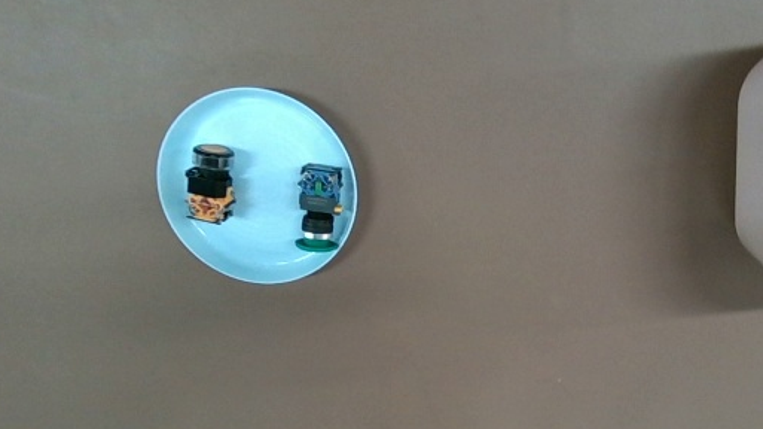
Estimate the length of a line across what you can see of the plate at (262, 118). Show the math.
Physical size ≈ 18.4 cm
Edges: (191, 252), (323, 119)
Apparent size = √((323 − 191)² + (252 − 119)²) = 187 px
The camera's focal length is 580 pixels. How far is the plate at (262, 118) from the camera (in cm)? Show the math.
Distance = focal length × physical size / apparent size = 580 × 18.4 / 187 = 57.1 cm
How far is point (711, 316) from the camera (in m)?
0.596
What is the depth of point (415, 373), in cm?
61.8
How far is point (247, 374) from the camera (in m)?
0.619
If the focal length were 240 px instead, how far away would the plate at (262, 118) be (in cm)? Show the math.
Distance = focal length × physical size / apparent size = 240 × 18.4 / 187 = 23.6 cm
